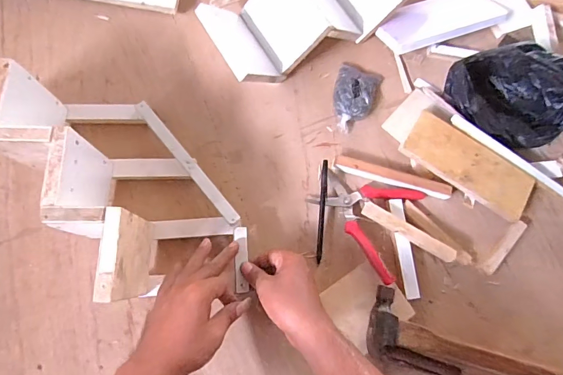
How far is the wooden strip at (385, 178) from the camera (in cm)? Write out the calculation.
Edge pixels: (334, 161), (452, 193)
Physical size ≈ 19.3 cm
Size in pixels = sqrt((452 - 334)^2 + (193 - 161)^2) = 122 px
Focal length ≈ 390 px
Depth = focal length * physical size / size in pixels = 390 * 19.3 / 122 = 61.7 cm
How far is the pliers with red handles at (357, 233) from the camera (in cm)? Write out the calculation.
Edge pixels: (322, 164), (424, 198)
Physical size ≈ 16.2 cm
Size in pixels = sqrt((424 - 322)^2 + (198 - 164)^2) = 108 px
Depth = focal length * physical size / size in pixels = 390 * 16.2 / 108 = 58.5 cm
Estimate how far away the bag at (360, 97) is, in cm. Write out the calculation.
Edge pixels: (362, 67), (345, 132)
Physical size ≈ 11.3 cm
Size in pixels = sqrt((362 - 345)^2 + (132 - 67)^2) = 67 px
Depth = focal length * physical size / size in pixels = 390 * 11.3 / 67 = 65.8 cm
